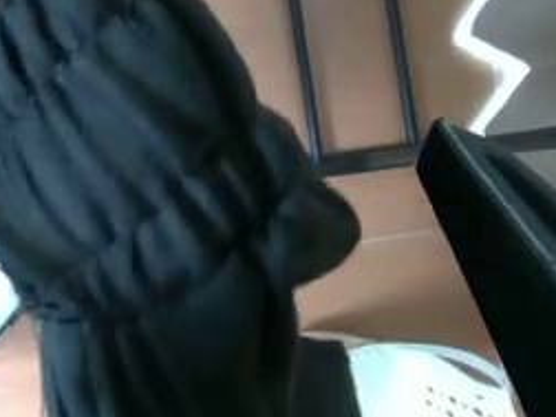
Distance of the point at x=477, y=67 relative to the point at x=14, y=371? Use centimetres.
92.9 centimetres

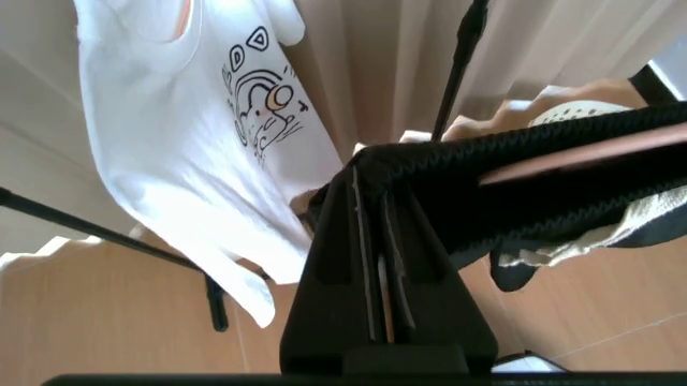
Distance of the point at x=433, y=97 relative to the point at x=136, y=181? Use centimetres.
91.0 centimetres

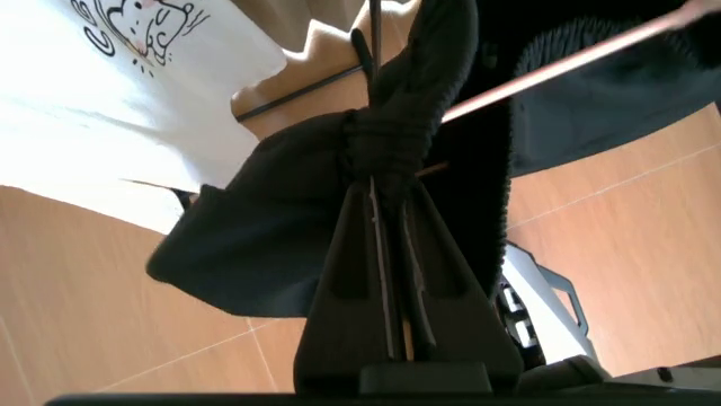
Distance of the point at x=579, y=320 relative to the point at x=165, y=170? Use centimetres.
102.5 centimetres

